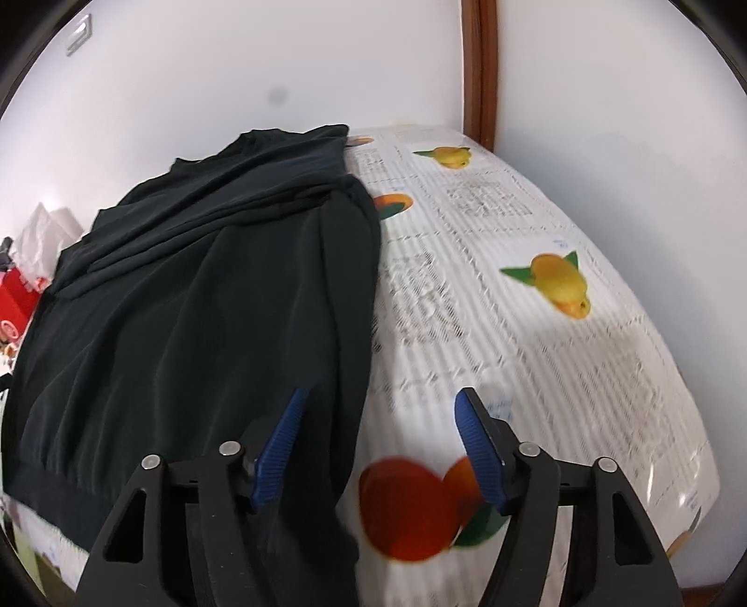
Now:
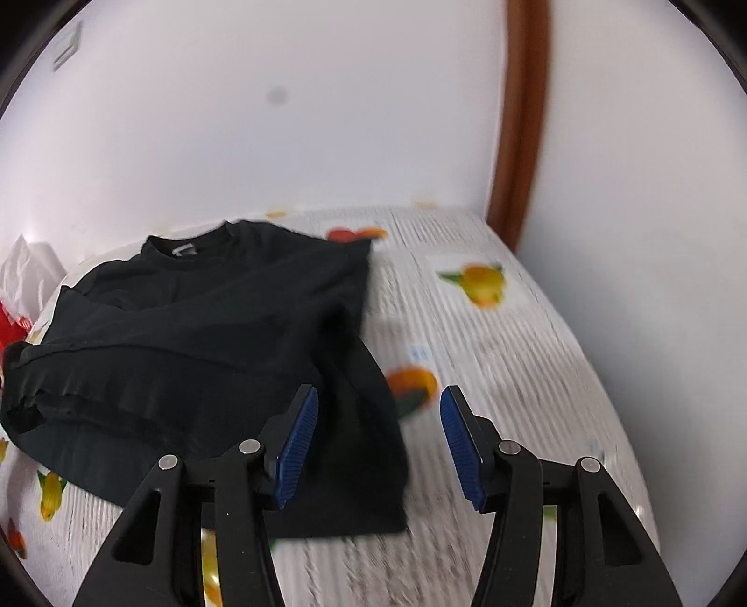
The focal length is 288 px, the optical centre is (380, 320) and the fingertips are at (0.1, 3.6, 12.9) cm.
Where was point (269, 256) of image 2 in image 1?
[280, 146]
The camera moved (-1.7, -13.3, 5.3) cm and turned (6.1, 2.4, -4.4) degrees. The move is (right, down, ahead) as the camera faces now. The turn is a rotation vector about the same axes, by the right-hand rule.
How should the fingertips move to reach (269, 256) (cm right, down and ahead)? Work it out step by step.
In image 1: (280, 146)
Lens distortion: too large to triangulate
Estimated depth ~ 30.9 cm
Right of the camera ~ -12.9 cm
Down from the camera ~ -7.4 cm
From the fingertips = (right, down, depth) - fingertips = (-12.9, -7.4, 30.9) - (0.1, 3.6, 12.9) = (-13.0, -11.0, 18.0) cm
Between the fingers? no
